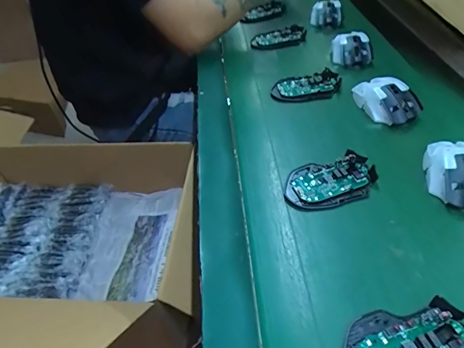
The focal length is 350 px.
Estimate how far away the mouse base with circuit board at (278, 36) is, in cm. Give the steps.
Edges: (250, 46), (306, 32)
True size ≈ 11.9 cm
Size in pixels = √((306 − 250)² + (46 − 32)²) = 58 px
Depth = focal length × true size / size in pixels = 350 × 11.9 / 58 = 71.8 cm
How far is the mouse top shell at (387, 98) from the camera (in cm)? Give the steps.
Edges: (354, 101), (419, 101)
True size ≈ 10.1 cm
Size in pixels = 419 − 354 = 65 px
Depth = focal length × true size / size in pixels = 350 × 10.1 / 65 = 54.4 cm
